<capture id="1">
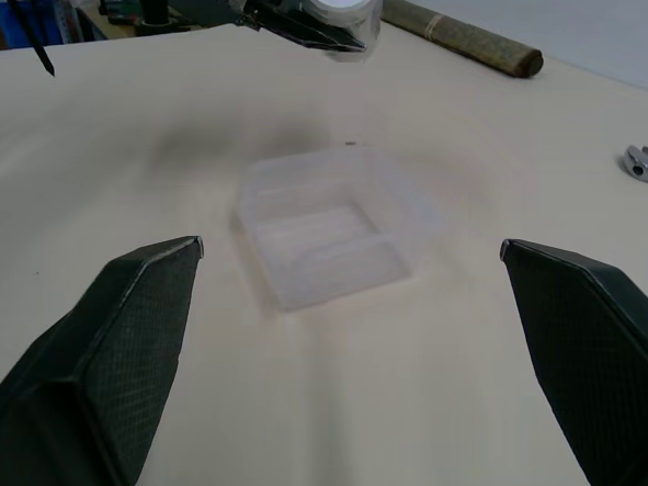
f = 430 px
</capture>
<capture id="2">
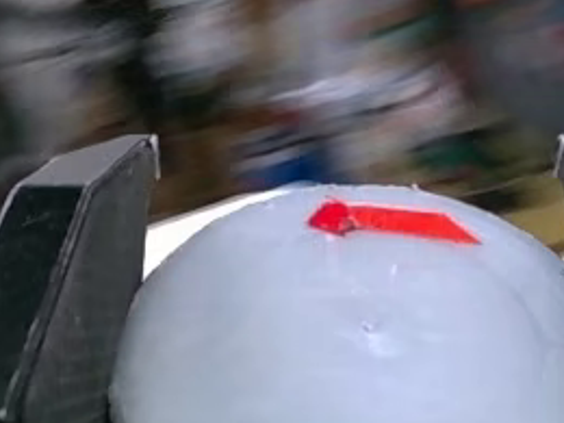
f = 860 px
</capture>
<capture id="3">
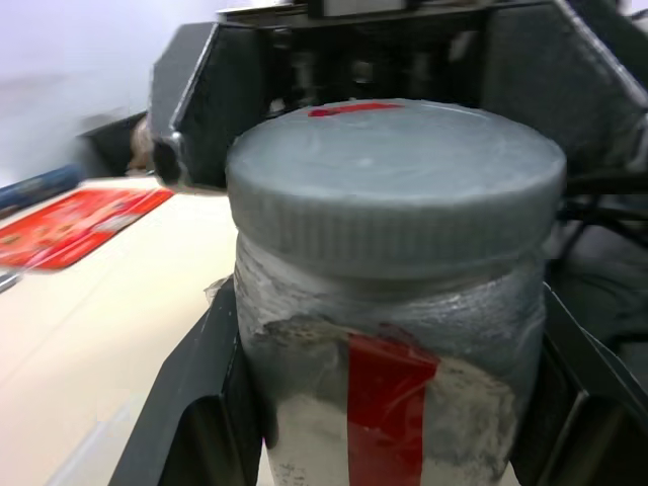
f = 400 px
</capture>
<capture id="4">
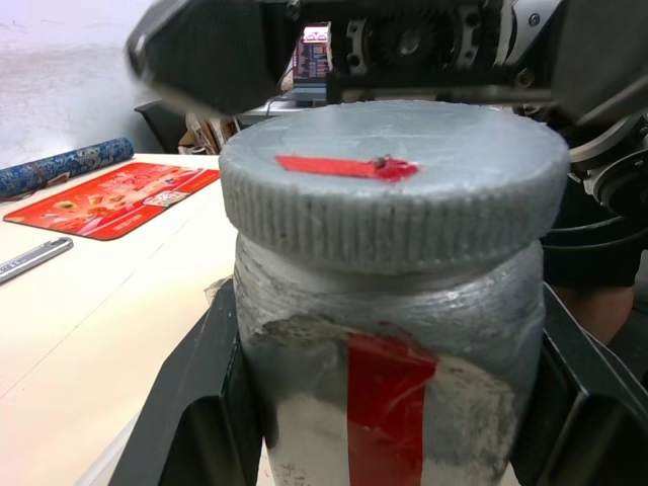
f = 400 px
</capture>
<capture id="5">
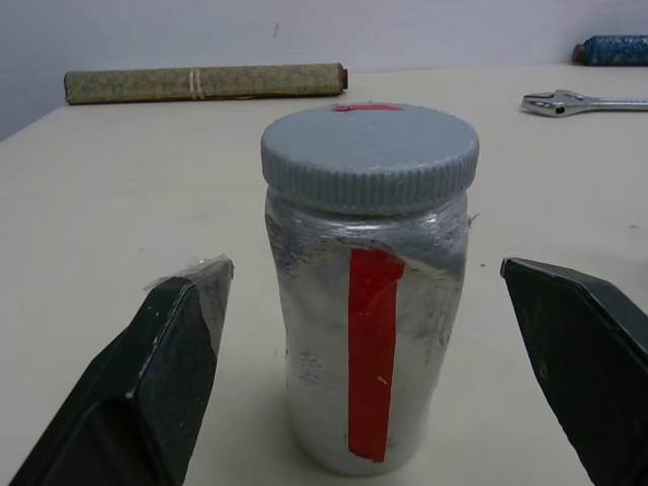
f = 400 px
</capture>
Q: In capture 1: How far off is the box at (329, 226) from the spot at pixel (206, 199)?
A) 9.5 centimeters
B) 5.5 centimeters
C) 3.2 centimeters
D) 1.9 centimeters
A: A
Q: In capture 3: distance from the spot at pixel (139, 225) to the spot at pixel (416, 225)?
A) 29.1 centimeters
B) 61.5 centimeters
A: B
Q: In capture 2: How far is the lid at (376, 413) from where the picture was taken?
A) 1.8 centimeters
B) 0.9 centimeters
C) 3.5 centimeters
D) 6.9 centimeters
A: D
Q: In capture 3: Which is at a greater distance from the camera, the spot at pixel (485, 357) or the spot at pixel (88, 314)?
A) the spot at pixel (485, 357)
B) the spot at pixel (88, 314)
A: B
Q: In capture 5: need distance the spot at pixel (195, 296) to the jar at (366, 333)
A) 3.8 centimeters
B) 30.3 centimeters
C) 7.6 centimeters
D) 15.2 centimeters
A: A
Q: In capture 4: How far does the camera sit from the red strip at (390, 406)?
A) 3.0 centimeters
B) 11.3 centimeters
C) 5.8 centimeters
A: C
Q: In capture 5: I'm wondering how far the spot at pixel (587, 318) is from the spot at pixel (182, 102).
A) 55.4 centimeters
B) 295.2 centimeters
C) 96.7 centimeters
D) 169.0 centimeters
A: A
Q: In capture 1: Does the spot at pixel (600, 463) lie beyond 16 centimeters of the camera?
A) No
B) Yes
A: A
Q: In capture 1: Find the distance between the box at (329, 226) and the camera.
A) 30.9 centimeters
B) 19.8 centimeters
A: A
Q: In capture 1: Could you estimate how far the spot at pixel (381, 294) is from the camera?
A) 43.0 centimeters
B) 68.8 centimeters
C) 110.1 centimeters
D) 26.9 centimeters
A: D
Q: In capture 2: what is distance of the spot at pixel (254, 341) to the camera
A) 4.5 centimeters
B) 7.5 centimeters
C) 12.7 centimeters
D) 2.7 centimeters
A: B
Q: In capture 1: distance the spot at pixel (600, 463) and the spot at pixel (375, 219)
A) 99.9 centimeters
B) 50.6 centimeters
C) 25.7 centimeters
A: C
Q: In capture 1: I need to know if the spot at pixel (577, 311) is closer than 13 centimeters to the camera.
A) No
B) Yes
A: B
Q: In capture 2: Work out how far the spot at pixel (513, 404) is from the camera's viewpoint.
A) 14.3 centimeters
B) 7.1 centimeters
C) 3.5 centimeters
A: B
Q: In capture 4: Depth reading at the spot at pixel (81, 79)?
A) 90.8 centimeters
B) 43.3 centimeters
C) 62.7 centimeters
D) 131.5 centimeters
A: A
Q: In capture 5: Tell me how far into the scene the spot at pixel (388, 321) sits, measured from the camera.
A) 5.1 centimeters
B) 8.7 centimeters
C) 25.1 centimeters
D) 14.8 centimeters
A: B
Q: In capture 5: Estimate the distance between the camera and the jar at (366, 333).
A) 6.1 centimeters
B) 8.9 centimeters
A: B
